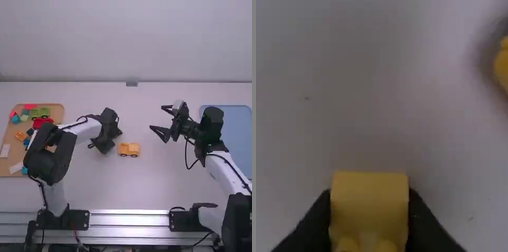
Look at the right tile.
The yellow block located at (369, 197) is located 1.9 cm from the end effector's fingertips.
